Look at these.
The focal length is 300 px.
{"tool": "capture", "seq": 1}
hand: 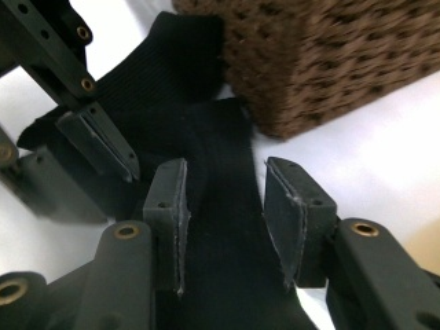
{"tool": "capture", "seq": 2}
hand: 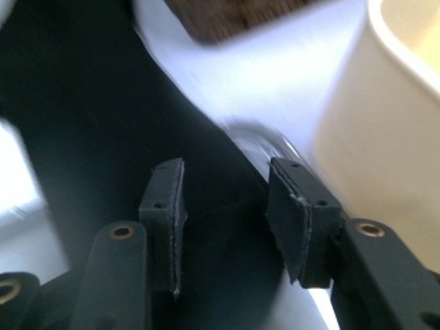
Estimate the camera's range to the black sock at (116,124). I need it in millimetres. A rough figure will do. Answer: 147
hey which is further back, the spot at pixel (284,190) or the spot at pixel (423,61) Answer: spot at pixel (423,61)
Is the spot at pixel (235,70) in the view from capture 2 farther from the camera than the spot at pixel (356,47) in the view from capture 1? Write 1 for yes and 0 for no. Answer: 1
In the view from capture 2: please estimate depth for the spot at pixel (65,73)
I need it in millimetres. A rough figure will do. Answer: 163
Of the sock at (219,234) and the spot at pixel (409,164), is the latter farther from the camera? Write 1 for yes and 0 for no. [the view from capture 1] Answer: 1
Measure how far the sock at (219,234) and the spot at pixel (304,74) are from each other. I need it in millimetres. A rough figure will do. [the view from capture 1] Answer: 77
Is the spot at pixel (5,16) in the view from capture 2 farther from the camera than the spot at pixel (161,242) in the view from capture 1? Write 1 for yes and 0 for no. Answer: 1
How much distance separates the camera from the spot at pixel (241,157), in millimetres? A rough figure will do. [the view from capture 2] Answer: 137
